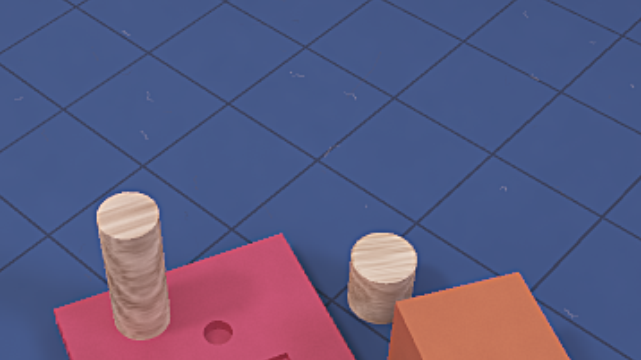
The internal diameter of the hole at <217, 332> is 0.012 m.
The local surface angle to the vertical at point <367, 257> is 90°.
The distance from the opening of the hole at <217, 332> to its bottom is 0.006 m.
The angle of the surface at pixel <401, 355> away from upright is 0°.
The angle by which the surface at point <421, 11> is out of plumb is 90°.
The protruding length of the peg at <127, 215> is 0.063 m.
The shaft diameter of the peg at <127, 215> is 0.023 m.
